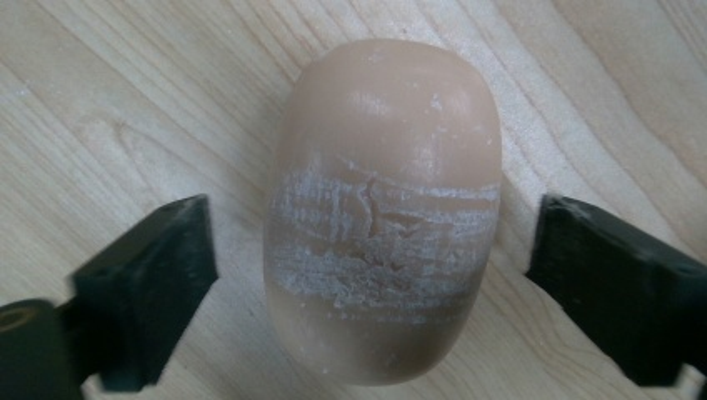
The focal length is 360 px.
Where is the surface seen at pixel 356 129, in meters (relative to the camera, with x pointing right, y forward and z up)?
(0.001, 0.072, 0.014)

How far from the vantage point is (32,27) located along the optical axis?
0.323ft

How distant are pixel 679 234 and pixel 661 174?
2.0 cm

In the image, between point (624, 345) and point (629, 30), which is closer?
point (624, 345)

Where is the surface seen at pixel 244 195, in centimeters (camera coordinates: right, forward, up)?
(-3.3, 10.9, 0.1)

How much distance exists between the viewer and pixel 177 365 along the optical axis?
124 mm

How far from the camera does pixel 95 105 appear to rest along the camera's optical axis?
0.103 m

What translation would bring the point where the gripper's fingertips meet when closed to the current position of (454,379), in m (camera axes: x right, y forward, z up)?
(0.025, 0.010, -0.054)

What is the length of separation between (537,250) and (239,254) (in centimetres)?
8.5

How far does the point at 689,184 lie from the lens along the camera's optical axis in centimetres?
10.5

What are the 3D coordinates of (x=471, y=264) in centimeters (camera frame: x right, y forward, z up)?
(2.6, 8.0, -1.4)

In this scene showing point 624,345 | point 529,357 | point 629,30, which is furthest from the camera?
point 529,357

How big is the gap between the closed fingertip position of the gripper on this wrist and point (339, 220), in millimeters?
40

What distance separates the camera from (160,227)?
70mm

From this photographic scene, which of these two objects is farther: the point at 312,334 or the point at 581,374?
the point at 581,374

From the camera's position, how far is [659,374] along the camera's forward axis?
6.3 cm

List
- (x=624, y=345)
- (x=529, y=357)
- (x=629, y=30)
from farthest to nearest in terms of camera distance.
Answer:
(x=529, y=357)
(x=629, y=30)
(x=624, y=345)

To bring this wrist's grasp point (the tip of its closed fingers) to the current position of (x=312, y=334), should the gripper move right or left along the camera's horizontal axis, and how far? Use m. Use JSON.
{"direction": "left", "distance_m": 0.018}

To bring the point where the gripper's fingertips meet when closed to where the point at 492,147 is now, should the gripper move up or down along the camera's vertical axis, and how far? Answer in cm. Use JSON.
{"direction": "up", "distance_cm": 1.8}

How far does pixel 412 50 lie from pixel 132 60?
78 mm

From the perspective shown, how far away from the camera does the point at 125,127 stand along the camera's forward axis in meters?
0.104

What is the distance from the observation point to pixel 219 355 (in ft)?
0.401

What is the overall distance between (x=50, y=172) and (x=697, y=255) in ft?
0.647

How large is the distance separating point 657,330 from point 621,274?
10 millimetres

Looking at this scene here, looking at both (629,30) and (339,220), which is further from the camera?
(629,30)

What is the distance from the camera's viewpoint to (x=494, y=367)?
0.121m
